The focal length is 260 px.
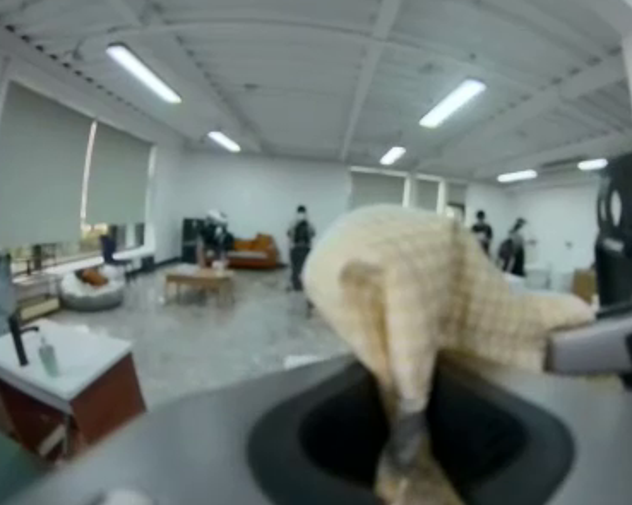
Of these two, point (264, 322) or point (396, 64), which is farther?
point (264, 322)

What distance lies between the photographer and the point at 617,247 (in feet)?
0.851

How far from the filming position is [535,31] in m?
1.026

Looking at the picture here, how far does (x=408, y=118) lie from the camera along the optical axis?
3.363 m

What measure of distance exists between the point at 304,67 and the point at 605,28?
2.804m

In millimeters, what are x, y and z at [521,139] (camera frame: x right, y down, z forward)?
(3276, -1858, 3062)

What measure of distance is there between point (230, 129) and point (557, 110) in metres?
5.227

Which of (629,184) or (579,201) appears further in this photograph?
(579,201)

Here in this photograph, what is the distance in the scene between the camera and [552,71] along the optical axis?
1.345 meters

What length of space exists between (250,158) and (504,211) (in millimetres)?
5516

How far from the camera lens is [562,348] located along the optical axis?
0.099m

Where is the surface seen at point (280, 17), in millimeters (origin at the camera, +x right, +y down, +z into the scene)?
(-426, -1836, 1660)

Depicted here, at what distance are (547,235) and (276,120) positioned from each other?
593.3 centimetres

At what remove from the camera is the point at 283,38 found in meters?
1.936

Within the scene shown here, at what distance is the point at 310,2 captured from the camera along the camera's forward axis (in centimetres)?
143.6

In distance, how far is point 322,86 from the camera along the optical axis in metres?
2.786

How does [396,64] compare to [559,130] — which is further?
[559,130]

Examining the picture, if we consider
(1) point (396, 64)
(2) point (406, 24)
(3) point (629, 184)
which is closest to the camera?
(3) point (629, 184)

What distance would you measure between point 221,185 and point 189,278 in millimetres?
2661

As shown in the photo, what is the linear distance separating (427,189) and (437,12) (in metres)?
3.622

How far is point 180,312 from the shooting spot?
337.8 cm

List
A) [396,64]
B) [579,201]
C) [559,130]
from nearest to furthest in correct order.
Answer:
[396,64] → [559,130] → [579,201]

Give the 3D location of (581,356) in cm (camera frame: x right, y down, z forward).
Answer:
(13.9, 6.6, 9.1)
